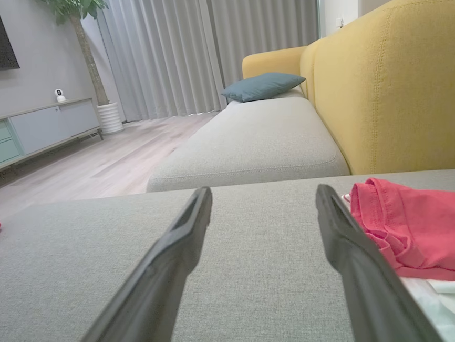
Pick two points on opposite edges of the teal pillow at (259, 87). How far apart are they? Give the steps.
Physical size: about 52.2 cm
Edge pixels: (227, 97), (299, 76)
Apparent size = sqrt((299 - 227)^2 + (97 - 76)^2) = 75 px
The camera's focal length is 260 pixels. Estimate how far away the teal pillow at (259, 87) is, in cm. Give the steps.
Distance from the camera = focal length * physical size / apparent size = 260 * 52.2 / 75 = 181.0 cm
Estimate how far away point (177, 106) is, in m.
3.888
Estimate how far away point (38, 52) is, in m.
2.609
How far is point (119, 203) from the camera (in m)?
0.490
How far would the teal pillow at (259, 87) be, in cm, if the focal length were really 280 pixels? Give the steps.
Distance from the camera = focal length * physical size / apparent size = 280 * 52.2 / 75 = 194.9 cm
